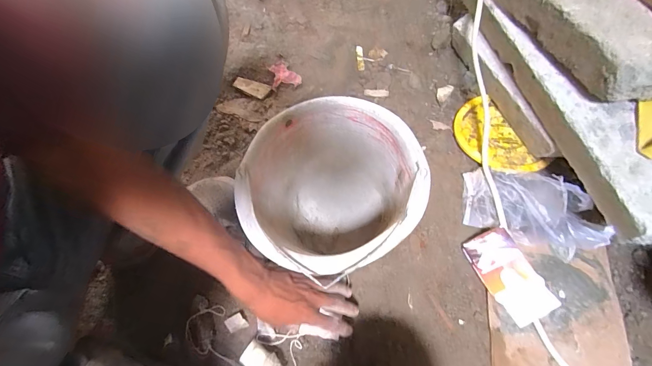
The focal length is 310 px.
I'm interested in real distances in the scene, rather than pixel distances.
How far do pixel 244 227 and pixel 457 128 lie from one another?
0.46 m

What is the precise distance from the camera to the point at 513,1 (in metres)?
0.51

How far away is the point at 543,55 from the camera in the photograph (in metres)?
0.50

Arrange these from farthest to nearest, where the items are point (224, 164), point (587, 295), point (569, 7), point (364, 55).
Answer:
point (364, 55), point (224, 164), point (587, 295), point (569, 7)

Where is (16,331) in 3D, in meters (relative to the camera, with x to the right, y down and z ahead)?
(-0.265, 0.127, 0.274)

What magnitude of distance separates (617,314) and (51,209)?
752 millimetres

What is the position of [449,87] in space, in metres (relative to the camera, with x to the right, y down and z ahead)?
(0.270, -0.210, 0.685)

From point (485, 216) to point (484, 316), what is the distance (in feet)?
0.53

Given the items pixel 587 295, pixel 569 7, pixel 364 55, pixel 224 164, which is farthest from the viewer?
pixel 364 55

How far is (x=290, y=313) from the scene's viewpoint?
1.293ft

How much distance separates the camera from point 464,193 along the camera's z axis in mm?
557

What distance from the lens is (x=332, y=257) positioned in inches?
14.40

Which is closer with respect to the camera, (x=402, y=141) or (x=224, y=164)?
(x=402, y=141)

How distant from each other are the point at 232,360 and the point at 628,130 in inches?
25.49

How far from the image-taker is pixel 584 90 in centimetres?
45.0

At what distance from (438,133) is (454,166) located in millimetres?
83

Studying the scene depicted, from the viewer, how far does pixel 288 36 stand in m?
0.80

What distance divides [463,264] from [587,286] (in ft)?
0.60

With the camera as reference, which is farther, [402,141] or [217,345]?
[217,345]

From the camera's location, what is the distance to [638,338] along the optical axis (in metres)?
0.45

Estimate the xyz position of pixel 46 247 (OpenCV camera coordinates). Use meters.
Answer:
(-0.308, 0.071, 0.352)

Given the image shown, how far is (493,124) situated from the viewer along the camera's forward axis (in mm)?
635

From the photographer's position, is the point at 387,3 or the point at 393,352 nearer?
the point at 393,352
